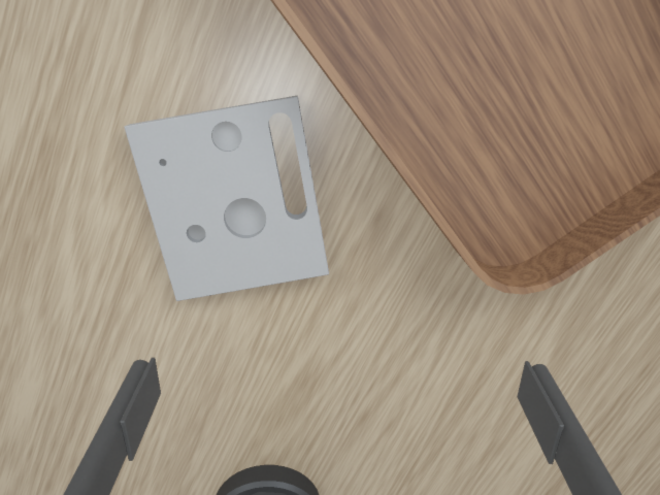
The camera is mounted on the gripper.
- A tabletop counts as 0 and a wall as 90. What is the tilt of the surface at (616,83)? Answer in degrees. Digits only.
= 0
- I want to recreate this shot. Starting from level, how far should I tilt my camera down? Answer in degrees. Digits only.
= 69
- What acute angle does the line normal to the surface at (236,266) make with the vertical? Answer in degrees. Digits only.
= 0
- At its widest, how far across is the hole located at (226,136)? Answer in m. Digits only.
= 0.02
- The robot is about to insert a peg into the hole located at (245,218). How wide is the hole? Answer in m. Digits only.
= 0.03
